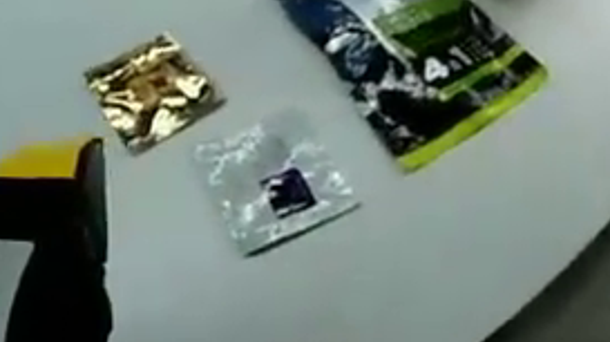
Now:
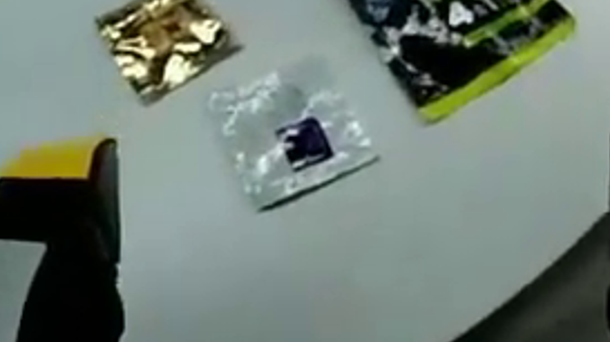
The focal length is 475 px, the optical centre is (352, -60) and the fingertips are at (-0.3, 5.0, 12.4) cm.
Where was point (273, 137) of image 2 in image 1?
[258, 186]
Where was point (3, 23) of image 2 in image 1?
out of view
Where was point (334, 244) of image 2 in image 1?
[318, 287]
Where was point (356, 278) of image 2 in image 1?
[341, 318]
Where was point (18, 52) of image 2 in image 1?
[7, 98]
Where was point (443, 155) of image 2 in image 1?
[422, 202]
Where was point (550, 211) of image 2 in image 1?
[527, 253]
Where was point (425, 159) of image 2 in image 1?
[405, 206]
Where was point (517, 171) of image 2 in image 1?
[493, 214]
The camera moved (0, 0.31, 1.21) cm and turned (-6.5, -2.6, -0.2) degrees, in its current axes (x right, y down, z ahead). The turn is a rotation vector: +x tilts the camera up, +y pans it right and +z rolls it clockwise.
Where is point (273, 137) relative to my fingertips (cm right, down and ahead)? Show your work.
Match in image 1: (258, 186)
Lens distortion: too large to triangulate
Depth ≈ 20.5 cm
Right of the camera ≈ -3.6 cm
Down from the camera ≈ 9.1 cm
From the fingertips = (right, down, depth) − fingertips = (-3.6, 9.1, 20.5) − (-0.3, 5.0, 12.4) = (-3.3, 4.1, 8.1) cm
Between the fingers? no
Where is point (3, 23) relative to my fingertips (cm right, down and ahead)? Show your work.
Match in image 1: out of view, so can't triangulate
Depth ≈ 23.0 cm
Right of the camera ≈ -21.5 cm
Down from the camera ≈ 5.1 cm
From the fingertips = (right, down, depth) − fingertips = (-21.5, 5.1, 23.0) − (-0.3, 5.0, 12.4) = (-21.2, 0.1, 10.6) cm
Between the fingers? no
